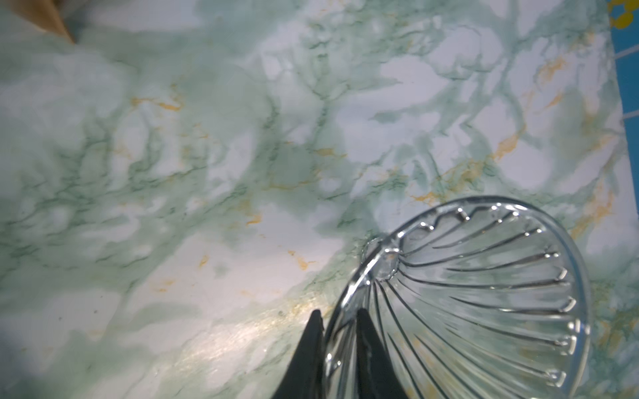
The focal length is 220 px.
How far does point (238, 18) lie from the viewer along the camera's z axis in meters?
0.135

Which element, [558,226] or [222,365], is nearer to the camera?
[222,365]

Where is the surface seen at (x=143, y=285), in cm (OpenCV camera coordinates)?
(-11.8, 5.2, 13.5)

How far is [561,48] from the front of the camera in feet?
0.577

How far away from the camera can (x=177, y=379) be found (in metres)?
0.141

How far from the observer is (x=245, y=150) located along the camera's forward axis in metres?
0.140

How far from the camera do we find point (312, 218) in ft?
0.492

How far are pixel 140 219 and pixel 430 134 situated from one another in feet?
0.637

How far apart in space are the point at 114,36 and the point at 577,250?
1.173 feet

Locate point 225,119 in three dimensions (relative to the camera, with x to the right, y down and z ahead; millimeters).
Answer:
(-70, -43, 137)

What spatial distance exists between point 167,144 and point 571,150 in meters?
0.298

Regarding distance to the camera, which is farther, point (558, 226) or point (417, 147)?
point (558, 226)

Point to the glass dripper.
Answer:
(484, 303)

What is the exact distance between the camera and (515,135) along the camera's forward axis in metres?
0.173

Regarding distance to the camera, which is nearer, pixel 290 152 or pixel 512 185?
pixel 290 152

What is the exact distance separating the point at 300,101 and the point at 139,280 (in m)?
0.143

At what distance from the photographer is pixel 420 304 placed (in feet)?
0.544

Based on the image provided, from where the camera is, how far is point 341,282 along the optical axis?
0.511ft
